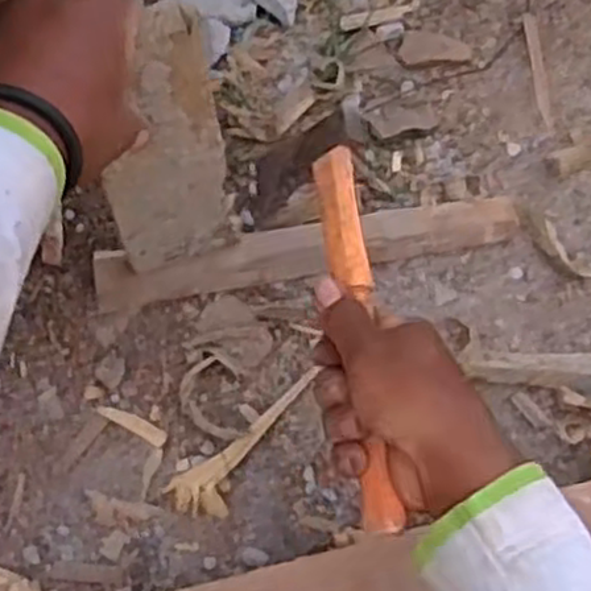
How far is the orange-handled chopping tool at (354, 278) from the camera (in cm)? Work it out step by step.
Edge pixels: (316, 122), (373, 533)
Actual size across the line of sight ≈ 24.7 cm
Apparent size = sqrt((373 - 316)^2 + (533 - 122)^2) = 415 px
Focal length ≈ 920 px
Distance = focal length * actual size / apparent size = 920 * 24.7 / 415 = 54.8 cm
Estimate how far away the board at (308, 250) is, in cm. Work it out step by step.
Edge pixels: (95, 284), (519, 221)
Actual size across the line of sight ≈ 30.7 cm
Apparent size = sqrt((519 - 95)^2 + (284 - 221)^2) = 429 px
Distance = focal length * actual size / apparent size = 920 * 30.7 / 429 = 65.8 cm
